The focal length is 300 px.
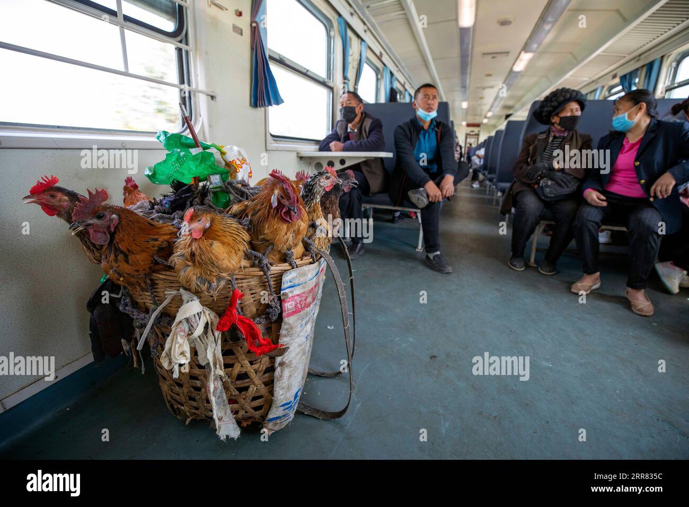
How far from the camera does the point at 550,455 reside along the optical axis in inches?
43.3

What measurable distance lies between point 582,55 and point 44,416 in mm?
10025

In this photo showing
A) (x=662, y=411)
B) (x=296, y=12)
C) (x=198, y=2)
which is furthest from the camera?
(x=296, y=12)

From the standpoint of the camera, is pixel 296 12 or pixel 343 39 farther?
pixel 343 39

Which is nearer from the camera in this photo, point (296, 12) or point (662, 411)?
point (662, 411)

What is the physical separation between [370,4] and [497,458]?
18.0ft

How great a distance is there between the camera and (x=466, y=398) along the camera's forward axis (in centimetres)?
137

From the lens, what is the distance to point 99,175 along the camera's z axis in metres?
1.40

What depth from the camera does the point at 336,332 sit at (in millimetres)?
1896

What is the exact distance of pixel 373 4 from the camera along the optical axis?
14.5 feet

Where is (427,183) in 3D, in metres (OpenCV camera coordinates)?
(0.81, -0.68, 2.94)

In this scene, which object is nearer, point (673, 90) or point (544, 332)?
point (544, 332)

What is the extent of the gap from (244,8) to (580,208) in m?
3.11

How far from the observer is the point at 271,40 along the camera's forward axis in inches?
109

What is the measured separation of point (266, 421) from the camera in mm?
1130

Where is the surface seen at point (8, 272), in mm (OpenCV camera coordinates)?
(-1221, 68, 1103)

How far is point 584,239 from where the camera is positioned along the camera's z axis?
251 centimetres

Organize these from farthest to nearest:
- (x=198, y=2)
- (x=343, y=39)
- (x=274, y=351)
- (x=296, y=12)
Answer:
(x=343, y=39) > (x=296, y=12) > (x=198, y=2) > (x=274, y=351)

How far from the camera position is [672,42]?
5.19m

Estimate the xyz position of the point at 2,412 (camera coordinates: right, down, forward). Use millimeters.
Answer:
(-1248, 581, 1106)

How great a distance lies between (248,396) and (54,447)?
728 millimetres

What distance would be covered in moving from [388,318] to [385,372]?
54 centimetres

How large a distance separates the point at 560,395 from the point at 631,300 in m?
1.45
